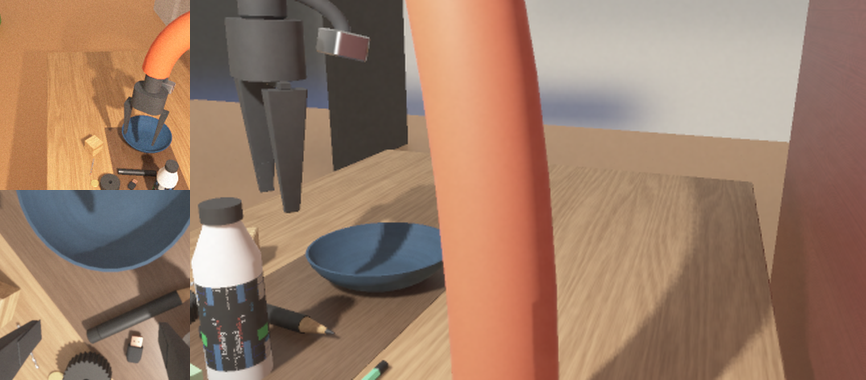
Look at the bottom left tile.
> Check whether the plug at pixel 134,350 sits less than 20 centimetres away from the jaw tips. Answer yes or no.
Yes
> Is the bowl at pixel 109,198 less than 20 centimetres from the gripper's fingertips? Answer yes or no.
Yes
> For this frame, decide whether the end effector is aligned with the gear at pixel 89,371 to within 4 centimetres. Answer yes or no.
No
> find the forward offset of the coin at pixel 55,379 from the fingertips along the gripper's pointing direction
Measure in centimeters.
10.8
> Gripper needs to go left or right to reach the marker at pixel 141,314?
right
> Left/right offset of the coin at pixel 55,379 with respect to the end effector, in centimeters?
left by 6.9
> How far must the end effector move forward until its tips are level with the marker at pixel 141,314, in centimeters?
9.1
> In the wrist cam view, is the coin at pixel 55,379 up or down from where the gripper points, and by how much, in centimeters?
down by 11.5
